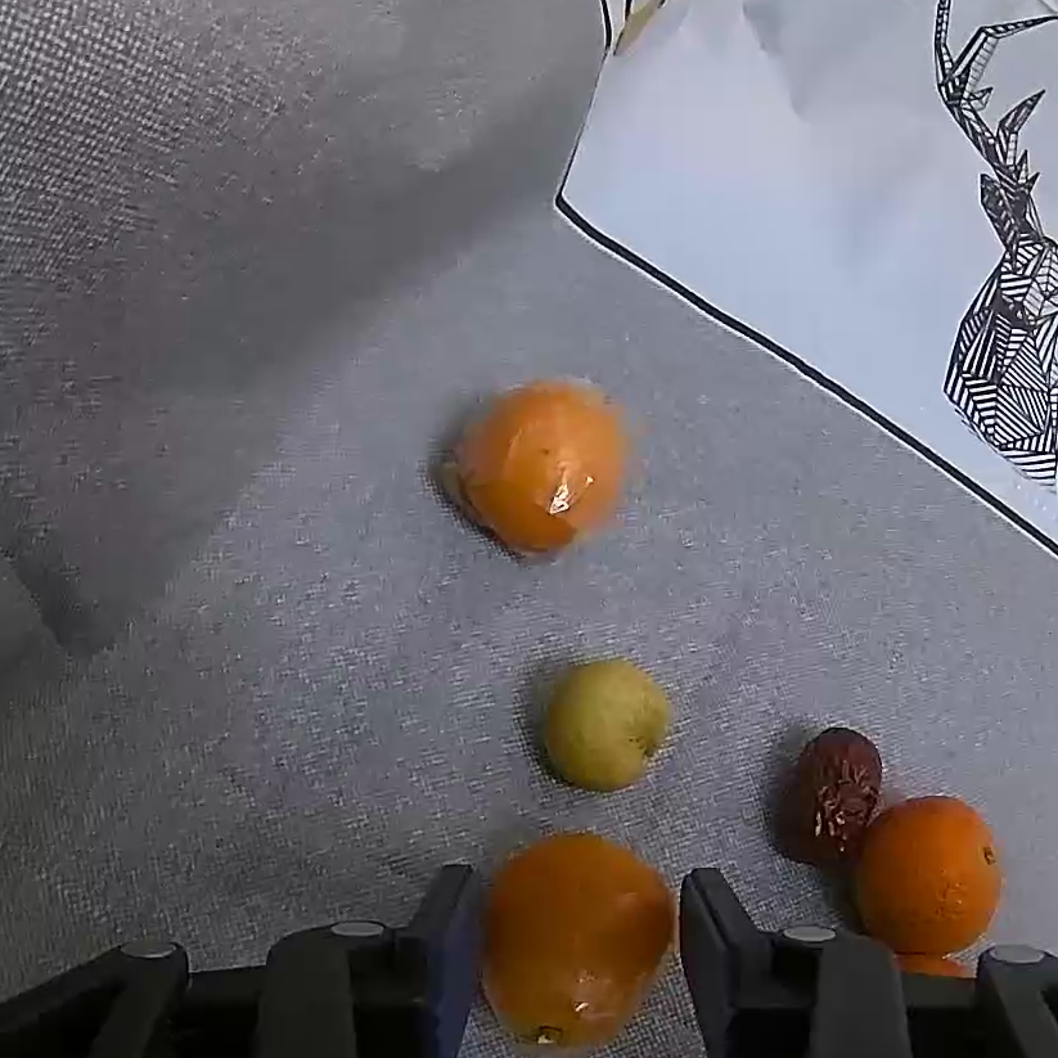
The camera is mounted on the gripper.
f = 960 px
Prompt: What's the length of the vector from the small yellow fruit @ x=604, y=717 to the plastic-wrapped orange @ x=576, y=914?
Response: 1.9 inches

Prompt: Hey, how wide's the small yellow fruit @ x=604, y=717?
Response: 0.9 inches

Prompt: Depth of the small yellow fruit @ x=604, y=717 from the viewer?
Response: 7.6 inches

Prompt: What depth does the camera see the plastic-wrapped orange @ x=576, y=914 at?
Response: 6.1 inches

